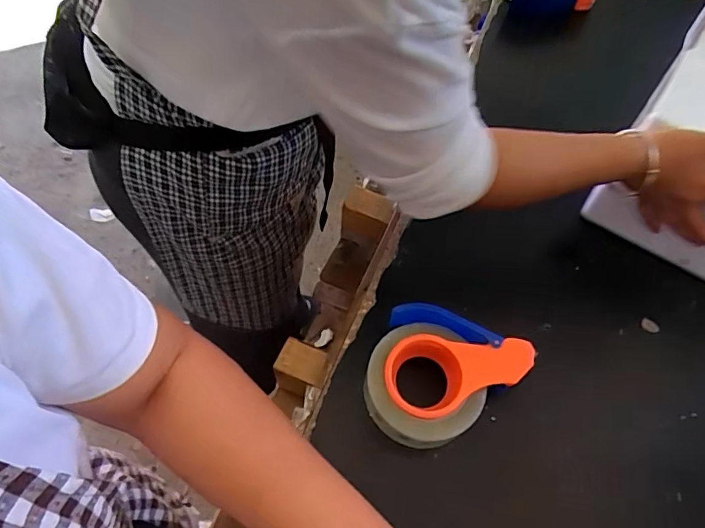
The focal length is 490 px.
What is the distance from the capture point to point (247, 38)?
1.203 feet

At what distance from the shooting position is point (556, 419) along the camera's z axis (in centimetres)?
51.4

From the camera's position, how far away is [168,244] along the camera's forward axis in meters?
0.64

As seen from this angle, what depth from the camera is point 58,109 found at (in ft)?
1.78

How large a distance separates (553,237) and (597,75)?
584 millimetres

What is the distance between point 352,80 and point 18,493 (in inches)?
11.58

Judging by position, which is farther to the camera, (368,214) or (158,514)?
(368,214)

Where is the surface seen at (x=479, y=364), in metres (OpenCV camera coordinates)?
(0.123, 0.098, 0.476)

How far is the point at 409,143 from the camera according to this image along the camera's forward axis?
373mm

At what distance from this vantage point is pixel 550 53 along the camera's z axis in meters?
0.94

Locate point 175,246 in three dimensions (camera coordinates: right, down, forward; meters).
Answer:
(-0.228, -0.023, 0.634)

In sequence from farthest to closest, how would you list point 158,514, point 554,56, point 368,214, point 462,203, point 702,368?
point 554,56
point 368,214
point 702,368
point 158,514
point 462,203

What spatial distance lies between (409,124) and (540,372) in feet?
1.05

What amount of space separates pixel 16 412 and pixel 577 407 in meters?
0.50

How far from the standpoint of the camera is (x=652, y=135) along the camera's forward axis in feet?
1.58

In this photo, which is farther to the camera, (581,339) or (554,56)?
(554,56)

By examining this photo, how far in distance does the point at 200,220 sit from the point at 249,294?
18.0 cm

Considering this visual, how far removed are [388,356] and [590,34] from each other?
0.78 m

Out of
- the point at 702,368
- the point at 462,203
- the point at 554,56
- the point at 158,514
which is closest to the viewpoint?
the point at 462,203

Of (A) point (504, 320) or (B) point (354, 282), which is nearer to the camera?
(A) point (504, 320)

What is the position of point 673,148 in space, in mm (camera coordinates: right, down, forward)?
(315, -114, 482)

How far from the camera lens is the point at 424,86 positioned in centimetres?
34.9

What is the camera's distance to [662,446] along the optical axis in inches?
19.77
